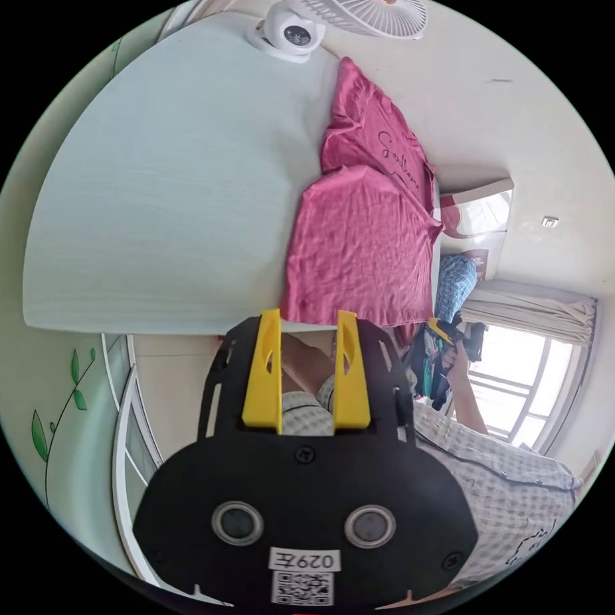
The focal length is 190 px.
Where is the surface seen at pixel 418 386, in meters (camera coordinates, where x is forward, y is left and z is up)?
(1.035, -0.733, -0.520)

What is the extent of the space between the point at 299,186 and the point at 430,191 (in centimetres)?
53.6

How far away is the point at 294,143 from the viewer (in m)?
0.21

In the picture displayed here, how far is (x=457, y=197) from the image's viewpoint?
1.805 feet

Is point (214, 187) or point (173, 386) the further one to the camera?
point (173, 386)

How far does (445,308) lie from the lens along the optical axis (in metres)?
1.18

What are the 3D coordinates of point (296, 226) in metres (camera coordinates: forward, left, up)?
(0.235, 0.015, 0.108)

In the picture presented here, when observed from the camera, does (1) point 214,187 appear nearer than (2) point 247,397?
No

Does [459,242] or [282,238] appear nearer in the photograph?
[282,238]

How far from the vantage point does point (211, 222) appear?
17.4cm

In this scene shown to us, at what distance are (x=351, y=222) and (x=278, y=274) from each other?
0.522 ft

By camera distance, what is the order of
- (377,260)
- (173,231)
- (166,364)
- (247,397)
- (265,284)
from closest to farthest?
(247,397), (173,231), (265,284), (377,260), (166,364)

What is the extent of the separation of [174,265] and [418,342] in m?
1.27

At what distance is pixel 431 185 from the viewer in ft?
1.55

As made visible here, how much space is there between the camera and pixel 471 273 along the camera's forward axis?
3.335 ft

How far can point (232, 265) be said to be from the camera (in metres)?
0.20

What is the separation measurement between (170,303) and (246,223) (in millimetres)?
120

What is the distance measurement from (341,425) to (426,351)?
4.051ft

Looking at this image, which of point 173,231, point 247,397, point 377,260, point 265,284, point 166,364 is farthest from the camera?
point 166,364

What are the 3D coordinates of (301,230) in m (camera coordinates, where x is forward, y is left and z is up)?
(0.239, 0.009, 0.103)

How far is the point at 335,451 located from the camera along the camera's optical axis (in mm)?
46

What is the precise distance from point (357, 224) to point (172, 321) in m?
0.31

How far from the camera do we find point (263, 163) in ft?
0.64
